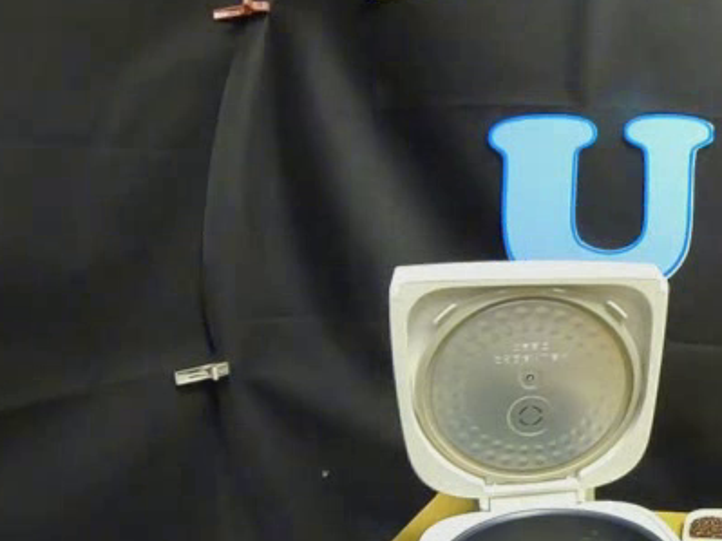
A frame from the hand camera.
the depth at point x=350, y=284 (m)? 0.944 meters from the camera.
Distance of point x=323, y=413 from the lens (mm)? That's 968 millimeters.
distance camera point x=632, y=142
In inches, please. It's roughly 29.8 inches from the lens.
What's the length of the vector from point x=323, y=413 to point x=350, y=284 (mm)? That's roughly 246 millimeters.
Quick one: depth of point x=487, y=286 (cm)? Around 46.1 centimeters.
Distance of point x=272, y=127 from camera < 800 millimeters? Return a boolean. False
